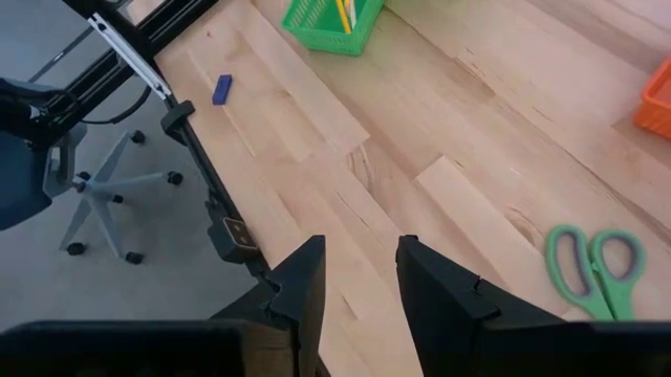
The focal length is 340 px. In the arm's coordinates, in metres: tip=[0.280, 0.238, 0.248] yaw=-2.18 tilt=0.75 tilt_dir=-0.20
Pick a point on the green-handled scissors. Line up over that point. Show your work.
Green-handled scissors: at (604, 302)
Going straight down, the gripper lands at: (434, 286)
Error right in the picture ≈ 0.142 m
Error up in the picture ≈ -0.017 m
Picture right, in the arm's axes = (cos(yaw), sin(yaw)) = (cos(-2.18), sin(-2.18)) = (-0.572, -0.820)
Picture up, in the arm's axes = (-sin(yaw), cos(yaw)) = (0.820, -0.572)
Move = error right × picture right + error up × picture up = 0.142 × (-0.572, -0.820) + (-0.017) × (0.820, -0.572) = (-0.095, -0.107) m
Target = tip + move = (0.280, 0.238) + (-0.095, -0.107) = (0.185, 0.131) m
Length of the move = √((-0.095)² + (-0.107)²) = 0.143 m
Lined up before the move (within 0.02 m)? 0.143 ≥ 0.02, so no
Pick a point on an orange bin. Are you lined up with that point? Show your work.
Orange bin: at (653, 115)
Going straight down, the gripper lands at: (434, 286)
Error right in the picture ≈ 0.203 m
Error up in the picture ≈ 0.141 m
Picture right, in the arm's axes = (cos(yaw), sin(yaw)) = (cos(-2.18), sin(-2.18)) = (-0.572, -0.820)
Picture up, in the arm's axes = (-sin(yaw), cos(yaw)) = (0.820, -0.572)
Move = error right × picture right + error up × picture up = 0.203 × (-0.572, -0.820) + 0.141 × (0.820, -0.572) = (0.000, -0.247) m
Target = tip + move = (0.280, 0.238) + (0.000, -0.247) = (0.280, -0.009) m
Length of the move = √(0.000² + (-0.247)²) = 0.247 m
Lined up (within 0.02 m)? 0.247 ≥ 0.02, so no
